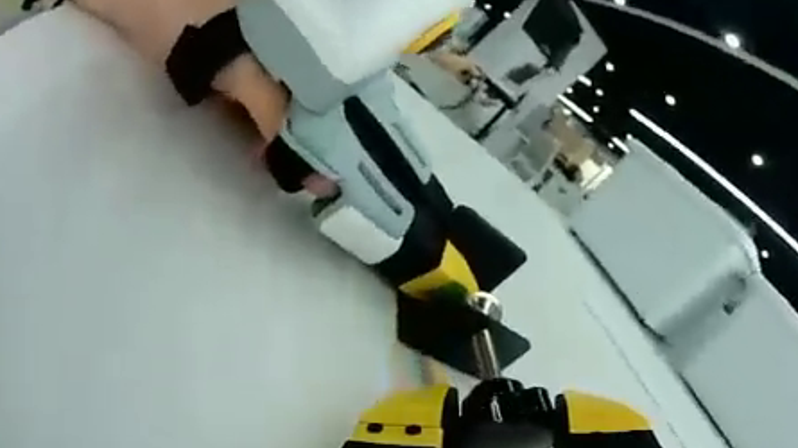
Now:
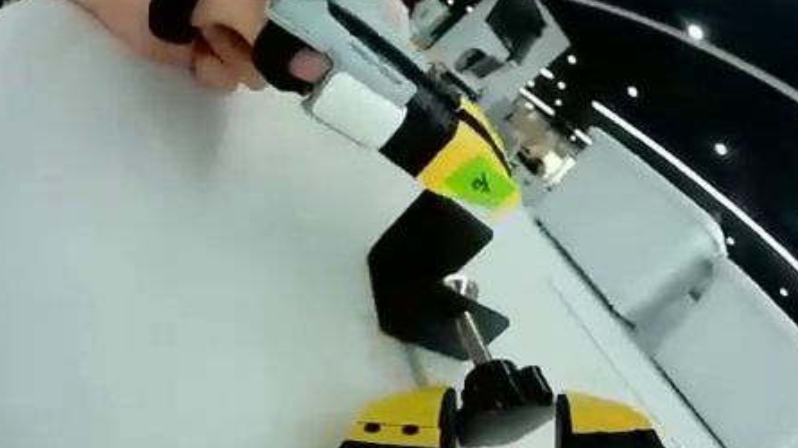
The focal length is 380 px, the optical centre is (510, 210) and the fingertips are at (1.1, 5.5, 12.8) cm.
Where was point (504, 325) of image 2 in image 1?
[525, 348]
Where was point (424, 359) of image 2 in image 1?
[435, 366]
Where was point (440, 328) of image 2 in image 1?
[456, 344]
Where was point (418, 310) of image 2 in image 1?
[437, 325]
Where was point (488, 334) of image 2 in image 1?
[506, 356]
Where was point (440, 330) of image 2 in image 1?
[456, 345]
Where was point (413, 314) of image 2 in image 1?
[433, 330]
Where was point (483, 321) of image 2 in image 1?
[501, 342]
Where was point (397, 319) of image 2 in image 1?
[416, 334]
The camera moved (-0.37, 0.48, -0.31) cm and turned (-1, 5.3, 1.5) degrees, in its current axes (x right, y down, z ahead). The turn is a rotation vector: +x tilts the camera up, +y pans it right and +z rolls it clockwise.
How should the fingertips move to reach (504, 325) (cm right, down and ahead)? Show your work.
Match in image 1: (525, 348)
Lens distortion: too large to triangulate
Estimated depth ≈ 16.4 cm
Right of the camera = (x − centre x) × depth ÷ focal length = (504 − 510) × 16.4 ÷ 380 = -0.3 cm
Down from the camera = (y − centre y) × depth ÷ focal length = (325 − 210) × 16.4 ÷ 380 = 5.0 cm
From the fingertips = (right, down, depth) − fingertips = (-0.3, 5.0, 16.4) − (1.1, 5.5, 12.8) = (-1.4, -0.5, 3.6) cm
If I closed now, would that point be between the fingertips? no
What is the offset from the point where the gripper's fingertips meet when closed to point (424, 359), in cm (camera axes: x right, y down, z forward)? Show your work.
Match in image 1: (435, 366)
Lens distortion: too large to triangulate
Estimated depth ≈ 15.3 cm
Right of the camera ≈ -3.8 cm
Down from the camera ≈ 6.5 cm
From the fingertips = (right, down, depth) − fingertips = (-3.8, 6.5, 15.3) − (1.1, 5.5, 12.8) = (-4.9, 1.0, 2.5) cm
If I closed now, would that point be between the fingertips? no
